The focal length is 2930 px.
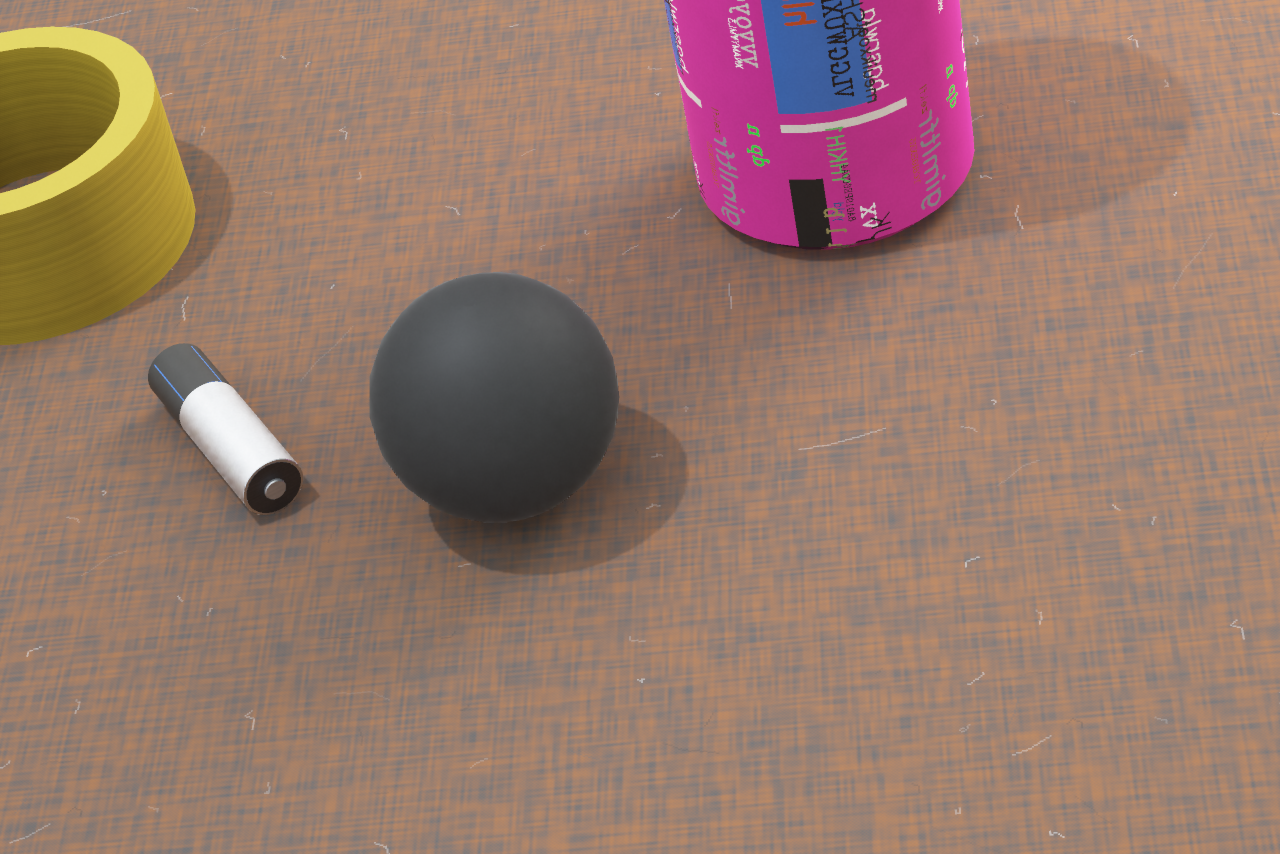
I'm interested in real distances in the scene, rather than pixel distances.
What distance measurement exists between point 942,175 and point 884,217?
0.022m

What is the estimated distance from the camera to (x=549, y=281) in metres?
0.868

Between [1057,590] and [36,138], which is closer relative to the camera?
[1057,590]

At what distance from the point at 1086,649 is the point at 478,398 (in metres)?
0.166

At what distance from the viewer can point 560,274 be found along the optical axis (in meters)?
0.869

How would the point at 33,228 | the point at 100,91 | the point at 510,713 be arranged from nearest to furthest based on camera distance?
the point at 510,713, the point at 33,228, the point at 100,91

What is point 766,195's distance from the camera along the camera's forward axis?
0.843 metres

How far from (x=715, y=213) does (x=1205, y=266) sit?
14.5cm

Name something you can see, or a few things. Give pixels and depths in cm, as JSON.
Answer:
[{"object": "battery", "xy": [225, 429], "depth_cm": 81.4}]

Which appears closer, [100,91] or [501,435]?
[501,435]

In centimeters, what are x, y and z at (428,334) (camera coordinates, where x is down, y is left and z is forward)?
(-2.4, 5.5, 75.7)

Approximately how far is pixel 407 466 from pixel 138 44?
0.294 metres

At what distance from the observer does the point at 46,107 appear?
0.933m

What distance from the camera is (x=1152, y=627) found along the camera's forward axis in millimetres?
729

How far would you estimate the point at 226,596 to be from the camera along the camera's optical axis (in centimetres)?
79.0

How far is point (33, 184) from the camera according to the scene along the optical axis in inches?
33.95

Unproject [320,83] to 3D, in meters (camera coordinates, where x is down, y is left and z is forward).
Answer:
(-0.113, 0.105, 0.963)

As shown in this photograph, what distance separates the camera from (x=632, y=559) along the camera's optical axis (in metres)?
0.776
